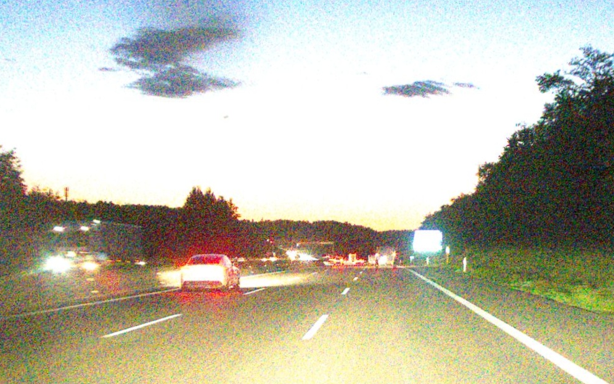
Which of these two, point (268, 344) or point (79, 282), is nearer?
point (268, 344)

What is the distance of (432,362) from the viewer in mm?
13505

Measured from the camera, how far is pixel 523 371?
12.7 m

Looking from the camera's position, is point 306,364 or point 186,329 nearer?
point 306,364

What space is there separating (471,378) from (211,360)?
3892mm

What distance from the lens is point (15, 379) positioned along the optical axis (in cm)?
1182

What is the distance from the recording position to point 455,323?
67.9 ft

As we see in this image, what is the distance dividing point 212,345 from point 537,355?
5223 millimetres

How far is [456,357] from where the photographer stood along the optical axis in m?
14.3

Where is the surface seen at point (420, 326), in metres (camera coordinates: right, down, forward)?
(2.30, 2.60, 19.93)

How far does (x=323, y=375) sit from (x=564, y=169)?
61474mm

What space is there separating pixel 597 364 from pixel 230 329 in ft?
27.0

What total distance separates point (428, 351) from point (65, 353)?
539 cm

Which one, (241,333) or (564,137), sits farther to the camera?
(564,137)

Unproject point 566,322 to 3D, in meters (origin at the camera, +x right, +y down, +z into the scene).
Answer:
(5.73, 2.75, 21.55)

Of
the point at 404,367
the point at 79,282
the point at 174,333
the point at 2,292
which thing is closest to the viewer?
the point at 404,367

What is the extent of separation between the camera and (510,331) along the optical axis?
18641 millimetres

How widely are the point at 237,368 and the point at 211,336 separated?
4.78m

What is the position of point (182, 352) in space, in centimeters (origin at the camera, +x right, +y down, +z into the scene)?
(-185, 229, 1504)

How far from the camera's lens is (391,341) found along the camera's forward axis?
16828 mm

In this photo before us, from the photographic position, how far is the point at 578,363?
13.5 m

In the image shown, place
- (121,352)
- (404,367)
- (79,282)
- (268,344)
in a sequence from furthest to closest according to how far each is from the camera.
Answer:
(79,282)
(268,344)
(121,352)
(404,367)

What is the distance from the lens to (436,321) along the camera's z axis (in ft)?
70.3
